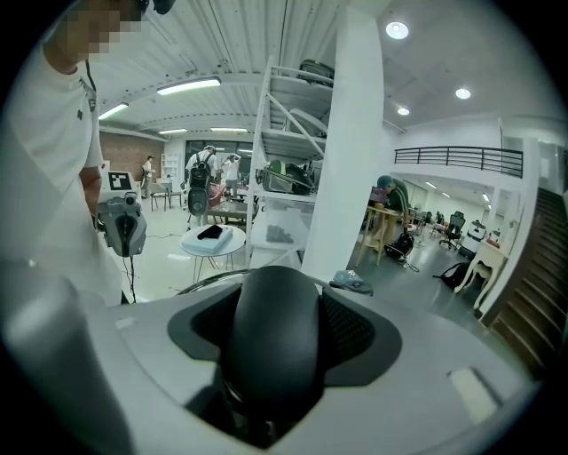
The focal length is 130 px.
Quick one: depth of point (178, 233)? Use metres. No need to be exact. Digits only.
2.18

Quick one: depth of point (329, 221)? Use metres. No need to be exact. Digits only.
0.76

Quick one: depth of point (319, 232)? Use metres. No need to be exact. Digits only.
0.81

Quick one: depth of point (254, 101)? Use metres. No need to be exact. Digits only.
2.53

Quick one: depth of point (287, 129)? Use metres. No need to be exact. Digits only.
0.88

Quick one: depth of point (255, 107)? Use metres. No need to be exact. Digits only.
2.80

